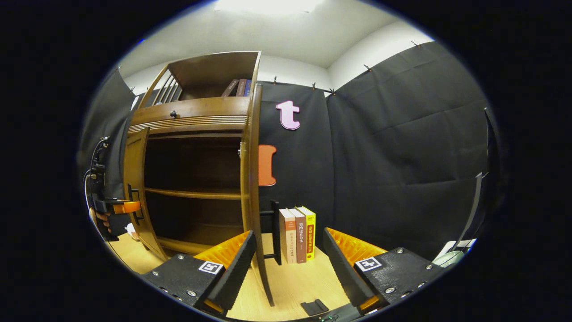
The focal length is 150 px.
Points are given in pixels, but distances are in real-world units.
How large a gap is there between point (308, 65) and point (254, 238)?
2918 millimetres

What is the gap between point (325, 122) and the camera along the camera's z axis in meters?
1.331

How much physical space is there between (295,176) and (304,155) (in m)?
0.218

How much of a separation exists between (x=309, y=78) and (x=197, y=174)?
89.67 inches

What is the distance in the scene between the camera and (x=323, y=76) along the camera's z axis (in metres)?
2.068

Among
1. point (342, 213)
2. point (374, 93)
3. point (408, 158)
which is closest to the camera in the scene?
point (408, 158)

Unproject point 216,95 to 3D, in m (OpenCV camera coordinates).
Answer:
(-0.499, -0.550, 0.817)

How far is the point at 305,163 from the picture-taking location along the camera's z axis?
3.945 ft

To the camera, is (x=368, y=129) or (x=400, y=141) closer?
(x=400, y=141)

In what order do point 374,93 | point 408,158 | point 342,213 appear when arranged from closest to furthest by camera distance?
point 408,158 → point 374,93 → point 342,213

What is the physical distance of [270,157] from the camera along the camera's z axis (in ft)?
3.696

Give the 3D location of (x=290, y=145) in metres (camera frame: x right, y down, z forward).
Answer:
(0.028, -0.177, 1.192)

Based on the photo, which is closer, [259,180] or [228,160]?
[228,160]

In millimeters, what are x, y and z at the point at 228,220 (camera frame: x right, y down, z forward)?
(-350, 381, 747)

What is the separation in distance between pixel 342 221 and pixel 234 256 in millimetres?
1227

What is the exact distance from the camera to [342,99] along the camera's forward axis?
1224mm

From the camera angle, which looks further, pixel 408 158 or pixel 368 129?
pixel 368 129

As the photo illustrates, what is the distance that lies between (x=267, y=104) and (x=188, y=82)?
73.9cm

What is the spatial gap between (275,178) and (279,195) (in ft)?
0.530

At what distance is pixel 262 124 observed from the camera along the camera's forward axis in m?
1.158

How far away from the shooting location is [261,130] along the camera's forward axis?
3.765 feet

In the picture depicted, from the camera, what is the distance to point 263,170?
1.102 meters

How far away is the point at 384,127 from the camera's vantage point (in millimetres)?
791
